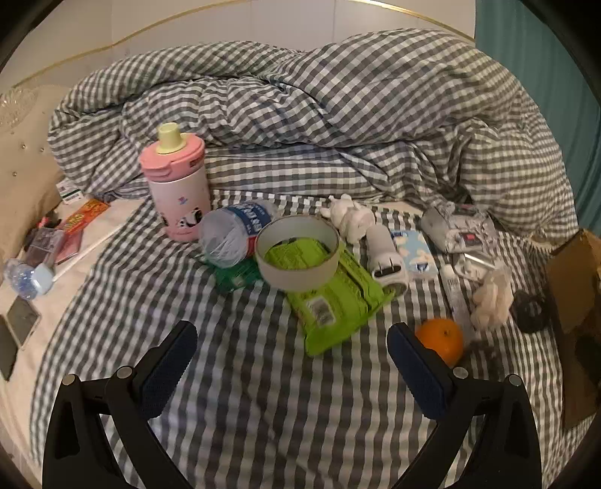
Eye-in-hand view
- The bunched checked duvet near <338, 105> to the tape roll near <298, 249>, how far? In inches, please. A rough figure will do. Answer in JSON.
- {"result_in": 8}
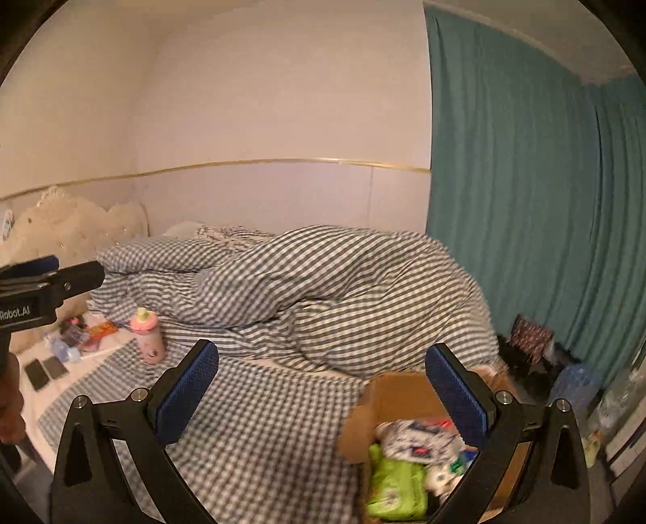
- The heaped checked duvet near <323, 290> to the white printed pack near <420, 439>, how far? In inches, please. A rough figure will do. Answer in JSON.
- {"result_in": 15}
